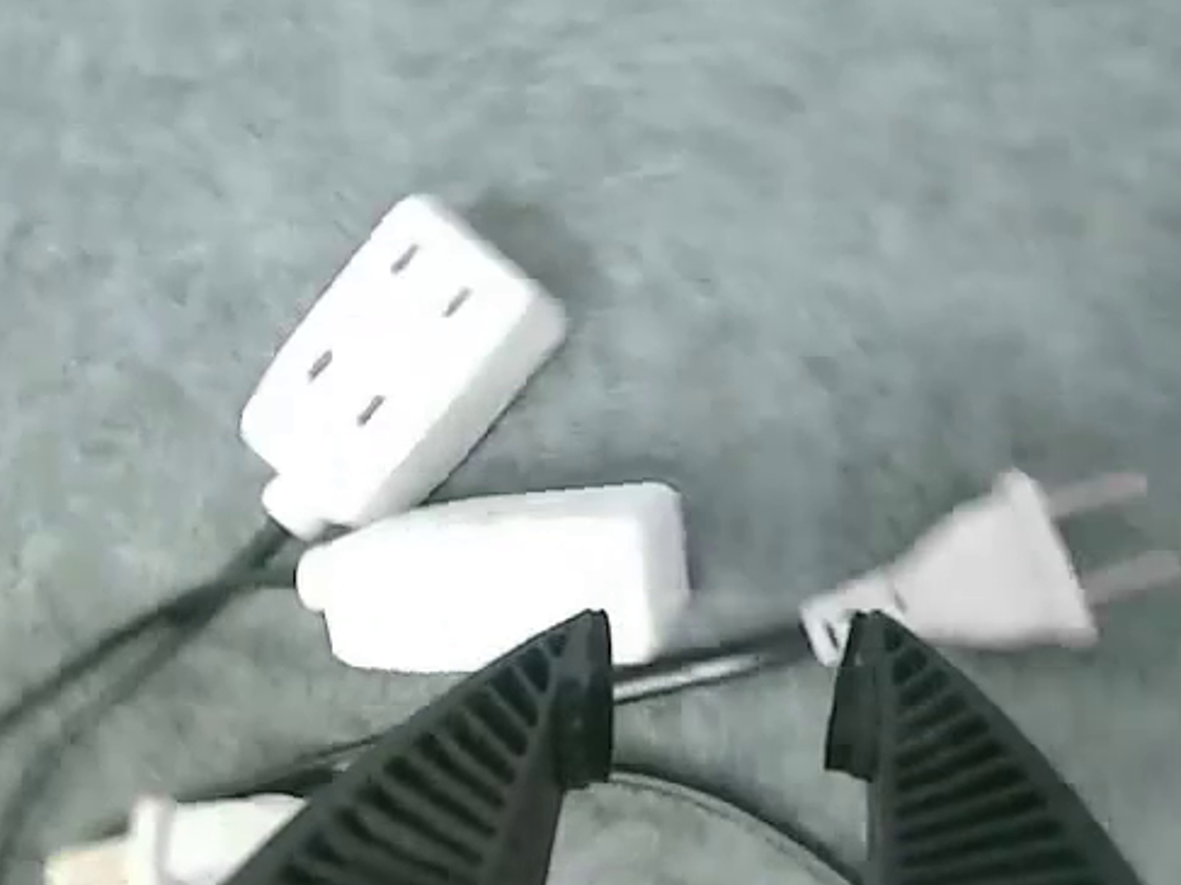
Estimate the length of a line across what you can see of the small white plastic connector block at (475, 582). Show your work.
True size: about 6.1 cm
Endpoints: (302, 594), (684, 569)
Apparent size = sqrt((684 - 302)^2 + (594 - 569)^2) = 383 px
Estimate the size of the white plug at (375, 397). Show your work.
True size: about 5.8 cm
Endpoints: (276, 519), (495, 251)
Apparent size = sqrt((495 - 276)^2 + (519 - 251)^2) = 346 px
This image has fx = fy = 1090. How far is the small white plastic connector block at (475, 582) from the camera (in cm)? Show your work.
Distance = focal length * true size / apparent size = 1090 * 6.1 / 383 = 17.4 cm
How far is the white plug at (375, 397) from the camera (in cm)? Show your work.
Distance = focal length * true size / apparent size = 1090 * 5.8 / 346 = 18.3 cm
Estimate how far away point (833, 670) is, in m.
0.17
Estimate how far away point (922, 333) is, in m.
0.18
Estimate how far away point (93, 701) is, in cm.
19.3
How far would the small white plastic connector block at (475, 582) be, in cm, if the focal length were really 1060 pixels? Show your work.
Distance = focal length * true size / apparent size = 1060 * 6.1 / 383 = 16.9 cm
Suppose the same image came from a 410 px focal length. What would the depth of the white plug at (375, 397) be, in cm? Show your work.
Distance = focal length * true size / apparent size = 410 * 5.8 / 346 = 6.9 cm
